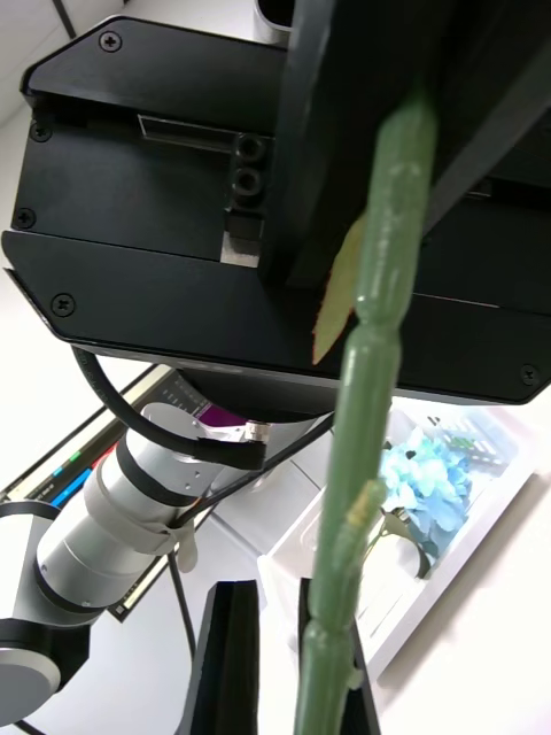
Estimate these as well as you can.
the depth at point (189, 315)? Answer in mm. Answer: ~82 mm.
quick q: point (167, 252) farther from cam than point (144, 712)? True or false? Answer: False.
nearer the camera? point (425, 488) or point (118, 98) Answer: Point (118, 98).
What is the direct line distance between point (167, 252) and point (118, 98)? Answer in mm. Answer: ~30 mm.
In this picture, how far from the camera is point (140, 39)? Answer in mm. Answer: ~85 mm.
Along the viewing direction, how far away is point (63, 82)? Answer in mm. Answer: ~82 mm.
